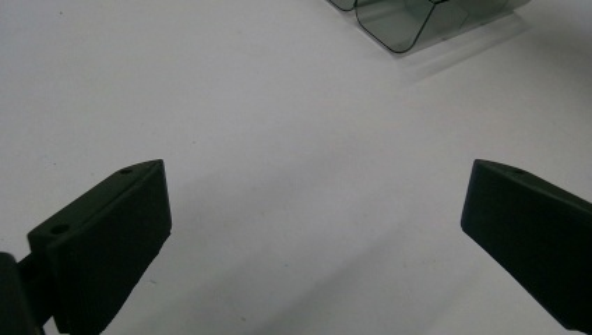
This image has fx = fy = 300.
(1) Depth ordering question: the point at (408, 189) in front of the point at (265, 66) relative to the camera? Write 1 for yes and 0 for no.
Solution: 1
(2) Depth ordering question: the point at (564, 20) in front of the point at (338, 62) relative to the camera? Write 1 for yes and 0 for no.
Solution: 0
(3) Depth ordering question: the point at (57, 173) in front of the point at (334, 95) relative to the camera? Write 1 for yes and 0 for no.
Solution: 1
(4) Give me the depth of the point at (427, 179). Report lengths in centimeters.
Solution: 17.0 cm
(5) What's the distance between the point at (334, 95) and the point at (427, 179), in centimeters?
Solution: 7.6 cm
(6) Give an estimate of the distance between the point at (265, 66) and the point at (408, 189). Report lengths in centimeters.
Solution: 11.8 cm
